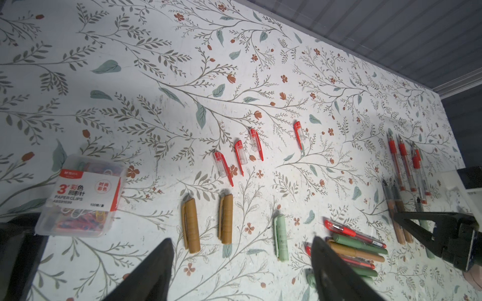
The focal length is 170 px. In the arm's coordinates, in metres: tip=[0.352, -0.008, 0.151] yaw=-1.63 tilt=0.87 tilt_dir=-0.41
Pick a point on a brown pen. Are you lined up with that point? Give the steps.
Brown pen: at (188, 208)
Spot straight below the gripper: (201, 228)
Gap right in the picture: about -0.018 m
Gap up in the picture: about 0.021 m
Picture right, in the arm's axes = (cos(yaw), sin(yaw)) = (cos(-1.63), sin(-1.63)) = (-0.059, -0.998)
Picture up, in the arm's axes = (-sin(yaw), cos(yaw)) = (0.998, -0.059)
Move = gap right * picture right + gap up * picture up = -0.018 * (-0.059, -0.998) + 0.021 * (0.998, -0.059) = (0.022, 0.017) m
Target = tip + move = (0.352, -0.008) + (0.022, 0.017) = (0.374, 0.009) m
Length of the move = sqrt(0.022^2 + 0.017^2) = 0.028 m
Lined up (within 0.02 m)? 0.028 >= 0.02, so no
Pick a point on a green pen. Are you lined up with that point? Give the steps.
Green pen: at (278, 221)
Spot straight below the gripper: (201, 228)
Gap right in the picture: about 0.111 m
Gap up in the picture: about 0.006 m
Picture right, in the arm's axes = (cos(yaw), sin(yaw)) = (cos(-1.63), sin(-1.63)) = (-0.059, -0.998)
Picture up, in the arm's axes = (-sin(yaw), cos(yaw)) = (0.998, -0.059)
Move = gap right * picture right + gap up * picture up = 0.111 * (-0.059, -0.998) + 0.006 * (0.998, -0.059) = (-0.001, -0.111) m
Target = tip + move = (0.352, -0.008) + (-0.001, -0.111) = (0.351, -0.119) m
Length of the move = sqrt((-0.001)^2 + (-0.111)^2) = 0.111 m
Lined up (within 0.02 m)? 0.111 >= 0.02, so no
